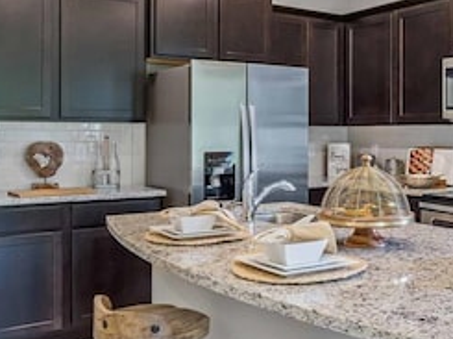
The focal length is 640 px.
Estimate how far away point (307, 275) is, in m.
1.632
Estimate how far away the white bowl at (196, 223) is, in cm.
218.2
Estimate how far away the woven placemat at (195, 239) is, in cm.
216.4
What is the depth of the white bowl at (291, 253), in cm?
166.3
